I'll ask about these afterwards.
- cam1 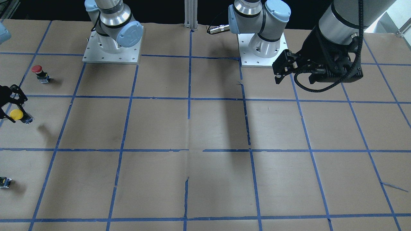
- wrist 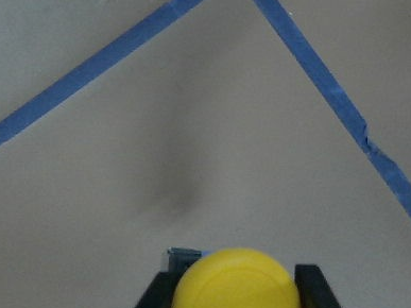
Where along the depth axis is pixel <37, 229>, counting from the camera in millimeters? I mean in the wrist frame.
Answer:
251
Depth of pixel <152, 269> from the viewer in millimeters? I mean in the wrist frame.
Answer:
253
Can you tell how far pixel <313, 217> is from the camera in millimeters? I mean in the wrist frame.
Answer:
252
